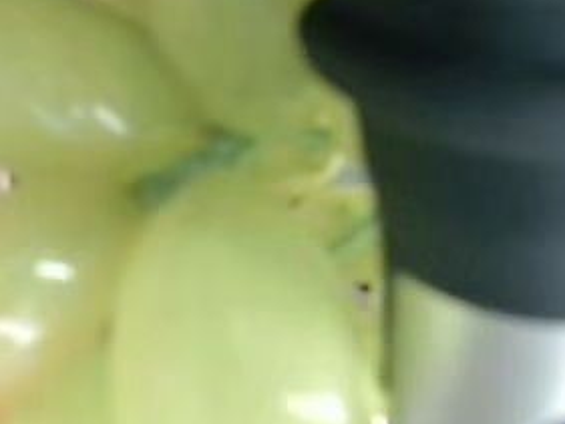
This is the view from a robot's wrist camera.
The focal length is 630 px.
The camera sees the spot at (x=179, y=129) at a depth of 8.3 cm.
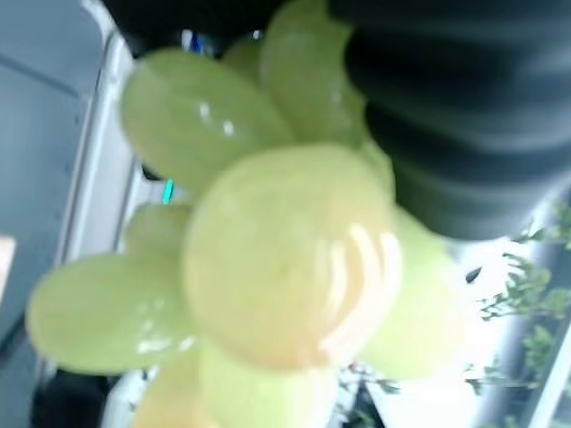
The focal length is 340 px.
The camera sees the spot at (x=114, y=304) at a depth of 6.2 cm.
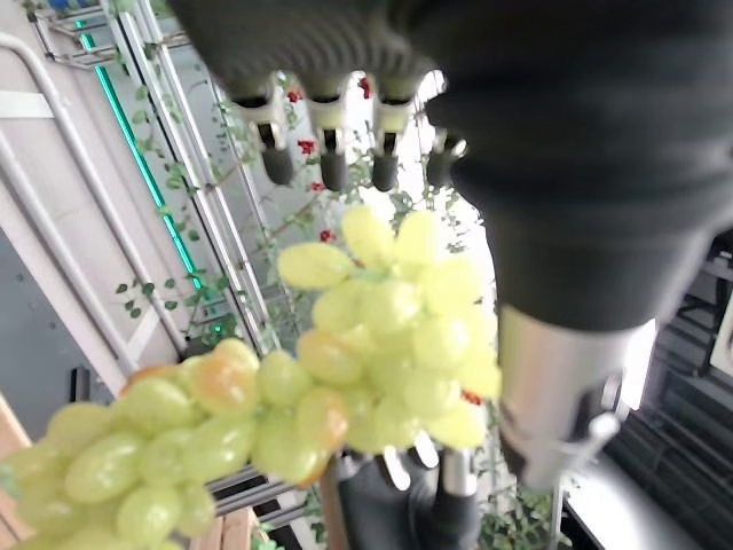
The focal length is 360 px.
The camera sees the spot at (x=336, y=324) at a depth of 9.6 cm.
